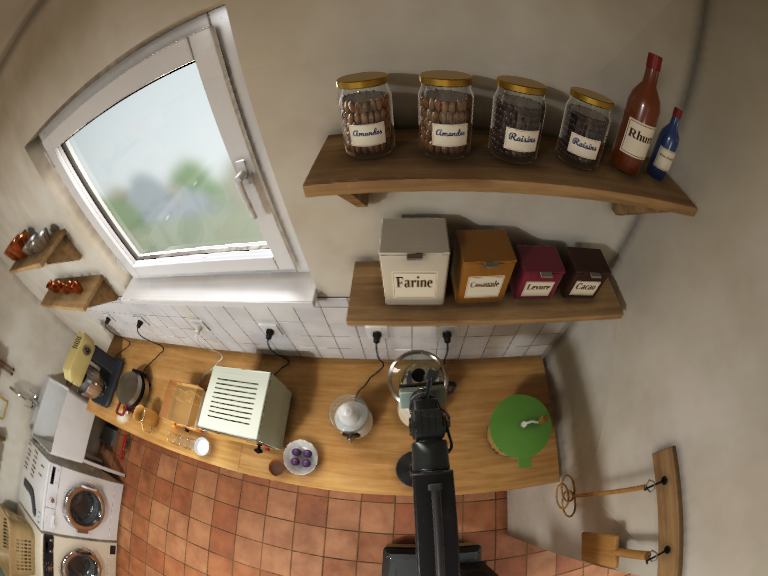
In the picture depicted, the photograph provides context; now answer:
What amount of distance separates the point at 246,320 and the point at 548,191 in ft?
3.70

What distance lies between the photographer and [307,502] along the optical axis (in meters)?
1.59

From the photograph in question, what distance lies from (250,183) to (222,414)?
837mm

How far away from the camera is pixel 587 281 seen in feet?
2.03

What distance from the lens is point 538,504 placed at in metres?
1.06

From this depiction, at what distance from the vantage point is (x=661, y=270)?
519mm

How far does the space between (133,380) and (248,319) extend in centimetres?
90.9

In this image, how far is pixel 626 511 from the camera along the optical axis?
47.7cm

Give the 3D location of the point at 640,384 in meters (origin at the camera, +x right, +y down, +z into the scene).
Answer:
(0.708, 0.266, 0.576)

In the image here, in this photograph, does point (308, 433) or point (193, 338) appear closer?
point (308, 433)

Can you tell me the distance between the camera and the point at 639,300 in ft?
2.01

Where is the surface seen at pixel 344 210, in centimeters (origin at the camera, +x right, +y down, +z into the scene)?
(-9.4, -18.4, 68.7)

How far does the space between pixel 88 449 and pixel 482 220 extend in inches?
145.69

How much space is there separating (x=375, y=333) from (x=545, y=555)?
1922 millimetres

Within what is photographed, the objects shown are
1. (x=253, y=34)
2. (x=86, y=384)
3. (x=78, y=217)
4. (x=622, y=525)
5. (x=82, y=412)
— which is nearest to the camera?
(x=253, y=34)

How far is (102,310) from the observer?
1.22 metres

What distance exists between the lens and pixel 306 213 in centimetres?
69.8

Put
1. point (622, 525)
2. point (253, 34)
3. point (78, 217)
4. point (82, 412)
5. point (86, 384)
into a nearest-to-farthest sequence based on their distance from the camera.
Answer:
1. point (253, 34)
2. point (622, 525)
3. point (78, 217)
4. point (86, 384)
5. point (82, 412)

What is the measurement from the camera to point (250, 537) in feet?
4.59

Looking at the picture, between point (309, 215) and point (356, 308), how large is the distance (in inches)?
10.10

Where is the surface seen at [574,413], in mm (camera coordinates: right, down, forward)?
(744, 490, 927)

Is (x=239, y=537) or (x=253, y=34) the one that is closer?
(x=253, y=34)

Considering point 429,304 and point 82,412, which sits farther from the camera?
point 82,412
